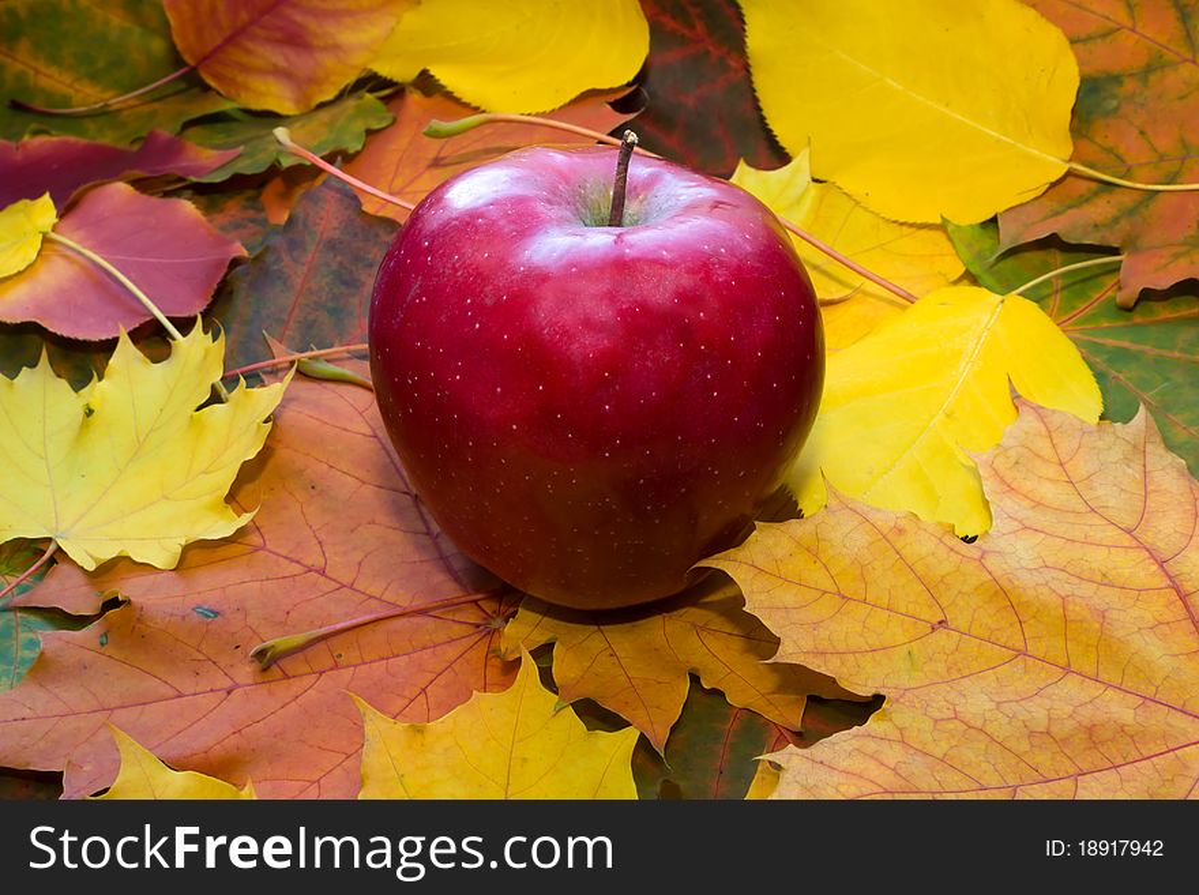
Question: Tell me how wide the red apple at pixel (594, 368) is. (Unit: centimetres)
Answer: around 7.5 cm

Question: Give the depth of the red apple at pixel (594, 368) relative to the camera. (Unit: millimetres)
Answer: around 307 mm

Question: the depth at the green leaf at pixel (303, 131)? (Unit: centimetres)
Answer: around 42.8 cm

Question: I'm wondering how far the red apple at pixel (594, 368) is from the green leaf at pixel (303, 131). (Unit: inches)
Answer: around 5.9 in

